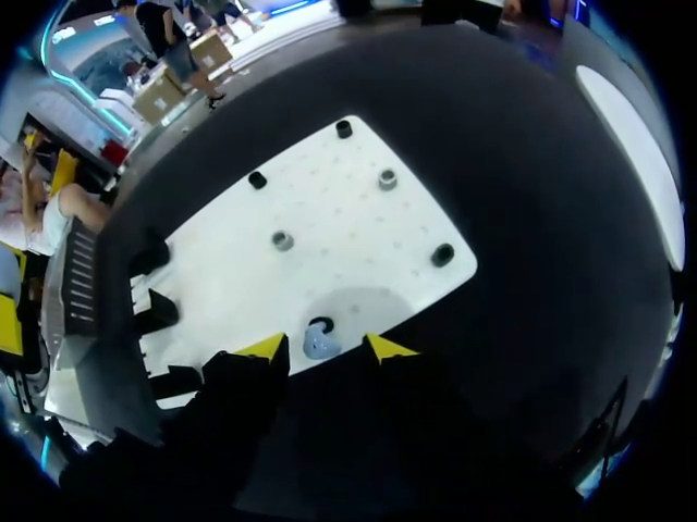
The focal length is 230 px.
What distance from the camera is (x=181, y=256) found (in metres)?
0.175

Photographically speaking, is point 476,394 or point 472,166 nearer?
point 476,394

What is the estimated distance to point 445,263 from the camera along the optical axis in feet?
0.395

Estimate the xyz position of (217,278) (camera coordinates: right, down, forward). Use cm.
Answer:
(-8.8, 1.9, 15.7)

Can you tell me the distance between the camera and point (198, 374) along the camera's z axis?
13.7 centimetres

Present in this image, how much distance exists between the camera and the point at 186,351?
0.147 m

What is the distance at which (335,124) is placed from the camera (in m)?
0.161

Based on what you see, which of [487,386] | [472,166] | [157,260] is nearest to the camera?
[487,386]

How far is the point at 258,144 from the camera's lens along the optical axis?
19.8 centimetres

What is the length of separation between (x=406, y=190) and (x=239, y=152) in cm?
16.6

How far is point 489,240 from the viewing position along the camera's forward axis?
0.407ft

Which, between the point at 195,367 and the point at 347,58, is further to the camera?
the point at 347,58

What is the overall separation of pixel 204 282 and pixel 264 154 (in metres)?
0.123

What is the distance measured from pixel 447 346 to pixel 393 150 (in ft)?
0.462

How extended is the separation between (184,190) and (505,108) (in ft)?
1.150

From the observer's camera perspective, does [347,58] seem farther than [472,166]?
Yes

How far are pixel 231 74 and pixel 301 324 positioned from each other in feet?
9.337

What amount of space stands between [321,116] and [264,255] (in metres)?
0.139

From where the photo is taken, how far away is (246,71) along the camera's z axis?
5.676ft

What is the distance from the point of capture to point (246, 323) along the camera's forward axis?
0.464 ft

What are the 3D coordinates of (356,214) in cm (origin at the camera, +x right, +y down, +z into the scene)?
(1.4, -2.5, 14.4)

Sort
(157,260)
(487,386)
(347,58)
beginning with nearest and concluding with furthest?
(487,386) → (157,260) → (347,58)

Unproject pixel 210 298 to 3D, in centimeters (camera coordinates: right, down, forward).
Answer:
(-9.4, 3.4, 15.4)
